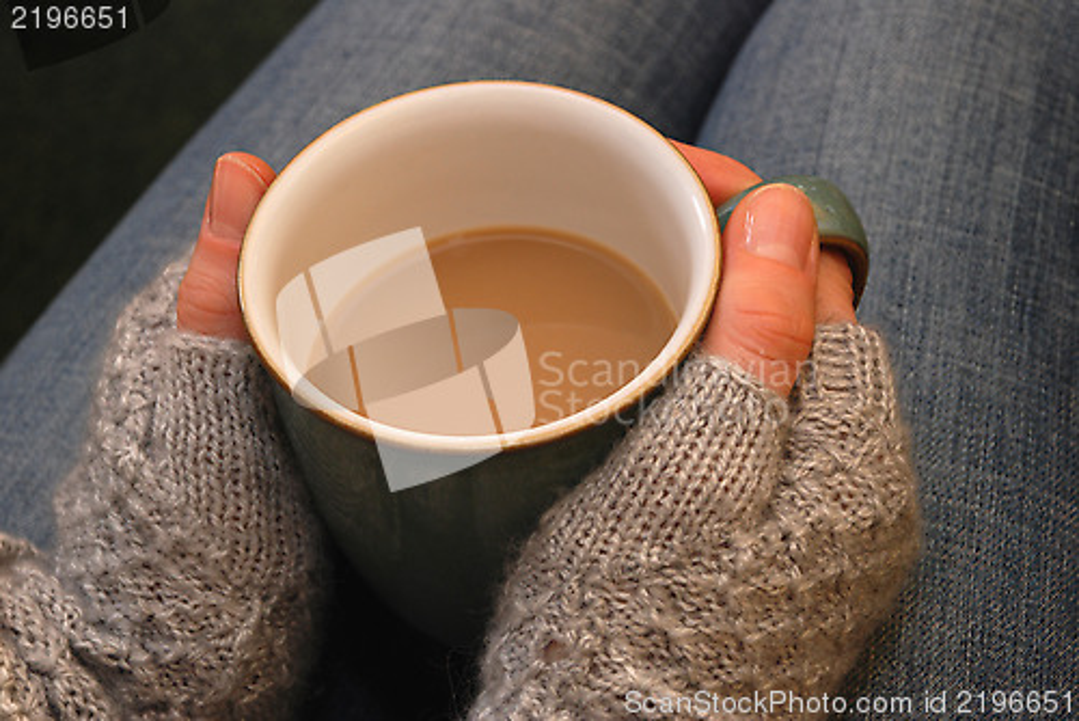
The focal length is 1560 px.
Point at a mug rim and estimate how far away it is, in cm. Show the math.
Position in the image: (518, 434)
Edge pixels: (242, 309), (713, 305)
Size in pixels = √((713 − 242)² + (309 − 305)²) = 471 px
True size ≈ 9.3 cm
Distance = focal length × true size / size in pixels = 1560 × 9.3 / 471 = 30.8 cm
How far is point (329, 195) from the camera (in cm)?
34.9
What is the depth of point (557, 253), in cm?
38.6
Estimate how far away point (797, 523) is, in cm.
34.1
